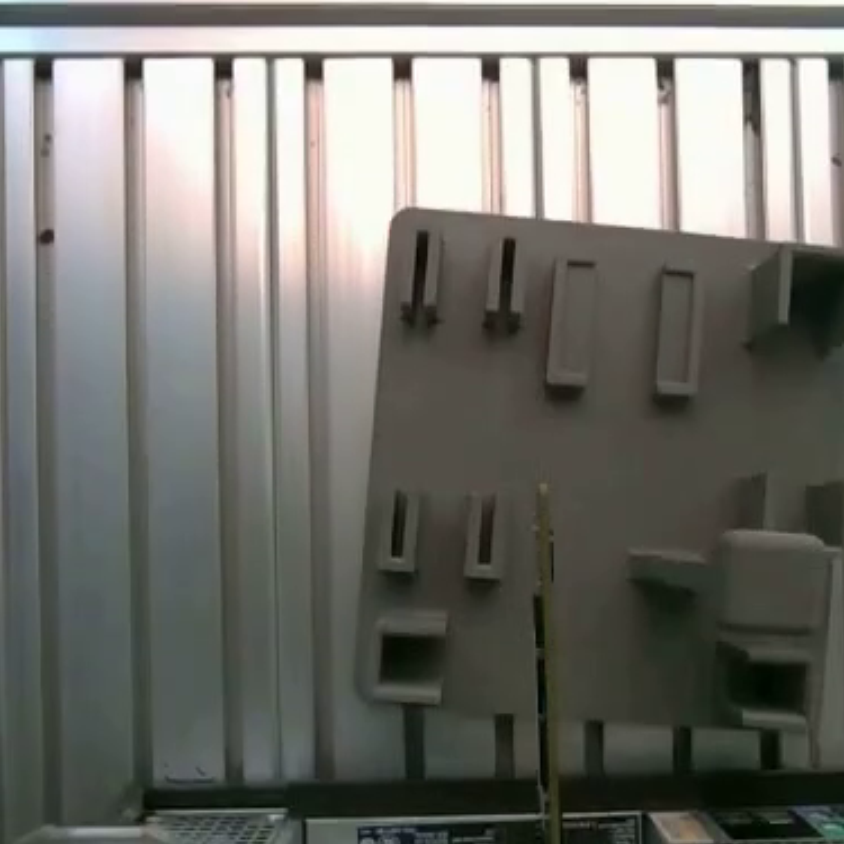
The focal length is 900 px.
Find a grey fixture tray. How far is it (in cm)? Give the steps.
Pixel: (658, 374)
Opposite edges: (588, 717), (632, 230)
Apparent size = sqrt((632 - 588)**2 + (717 - 230)**2) = 489 px
Real size ~ 21.5 cm
Depth = focal length * real size / apparent size = 900 * 21.5 / 489 = 39.6 cm
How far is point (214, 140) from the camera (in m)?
0.40
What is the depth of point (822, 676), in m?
0.37
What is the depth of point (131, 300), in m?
0.40
